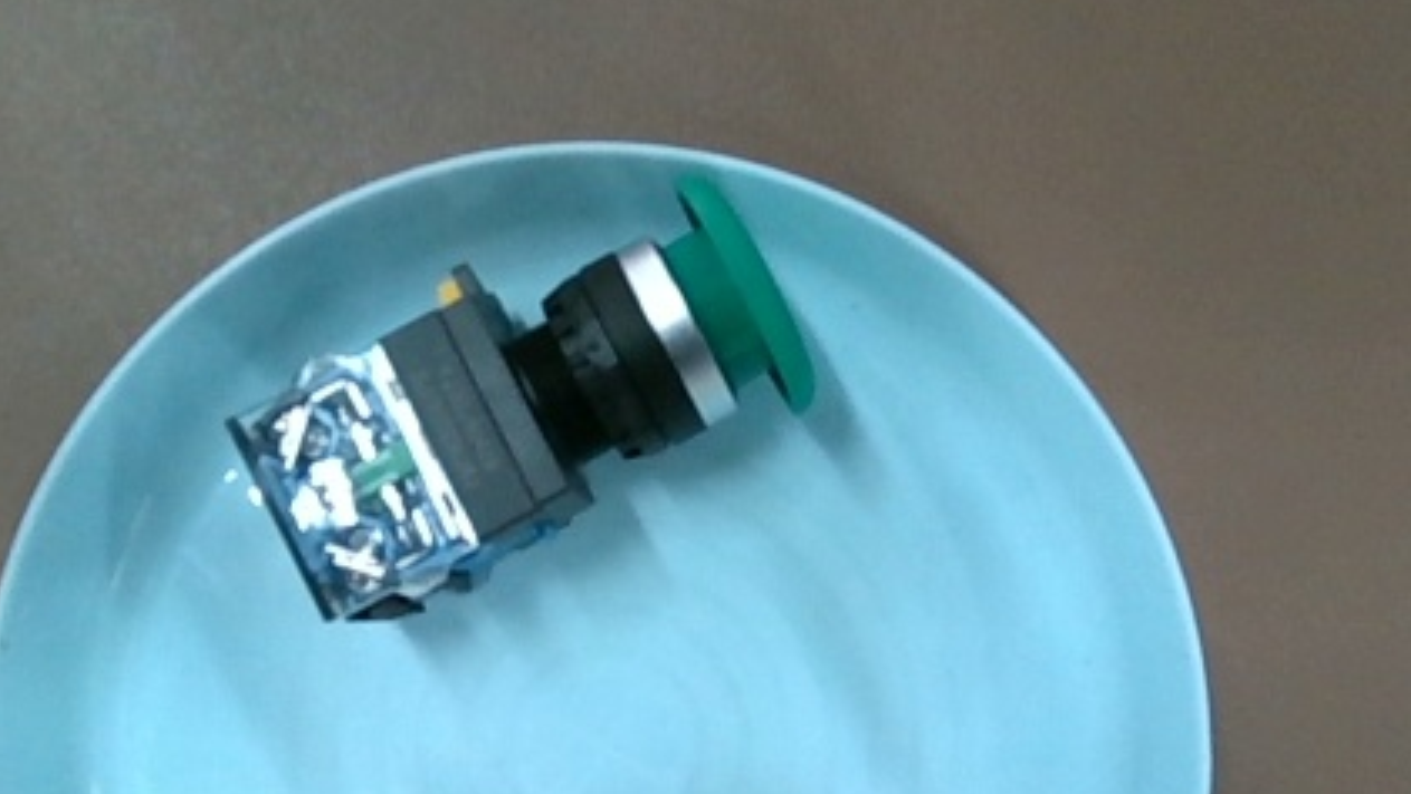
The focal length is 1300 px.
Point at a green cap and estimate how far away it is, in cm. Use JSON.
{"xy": [728, 283], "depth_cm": 18.7}
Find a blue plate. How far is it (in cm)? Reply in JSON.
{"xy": [852, 665], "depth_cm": 20.9}
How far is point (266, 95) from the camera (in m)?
0.21
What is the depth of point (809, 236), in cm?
19.9
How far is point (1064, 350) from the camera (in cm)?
21.2
